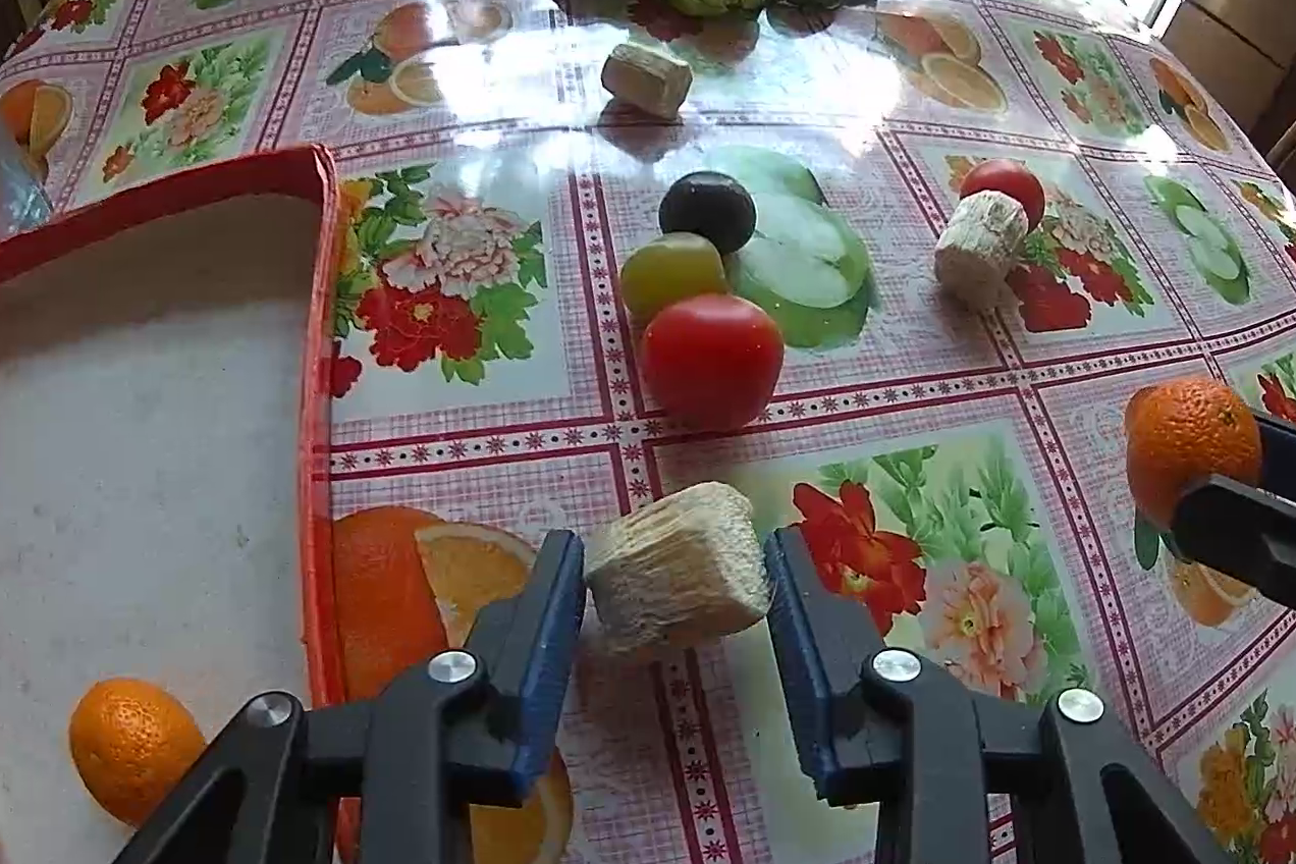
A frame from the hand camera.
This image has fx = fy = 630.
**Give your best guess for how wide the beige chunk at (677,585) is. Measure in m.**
0.032 m

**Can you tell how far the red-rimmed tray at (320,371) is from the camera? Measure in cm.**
12.4 cm

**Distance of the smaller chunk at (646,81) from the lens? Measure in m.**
0.200 m

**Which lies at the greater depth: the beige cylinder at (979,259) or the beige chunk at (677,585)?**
the beige cylinder

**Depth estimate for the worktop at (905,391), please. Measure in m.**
0.168 m

